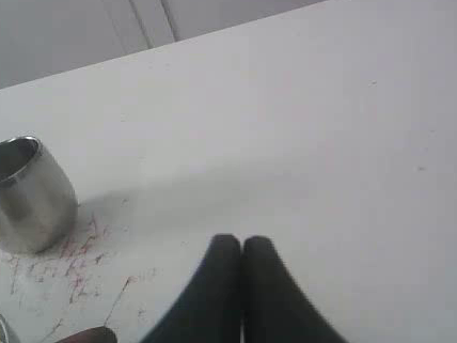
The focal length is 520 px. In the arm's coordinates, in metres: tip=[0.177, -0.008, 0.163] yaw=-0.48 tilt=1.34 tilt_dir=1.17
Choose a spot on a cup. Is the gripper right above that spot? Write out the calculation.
Cup: pixel (17, 193)
Going straight down, the gripper lands: below the picture
Offset right in the picture ≈ -0.204 m
Offset up in the picture ≈ 0.219 m
Picture right, in the arm's axes = (cos(yaw), sin(yaw)) = (cos(-0.48), sin(-0.48)) = (0.887, -0.462)
Picture up, in the arm's axes = (-sin(yaw), cos(yaw)) = (0.462, 0.887)
Move = offset right × picture right + offset up × picture up = -0.204 × (0.887, -0.462) + 0.219 × (0.462, 0.887) = (-0.080, 0.289) m
Target = tip + move = (0.177, -0.008) + (-0.080, 0.289) = (0.097, 0.281) m
Length of the move = √((-0.080)² + 0.289²) = 0.300 m
Lined up (within 0.02 m)? 0.300 ≥ 0.02, so no
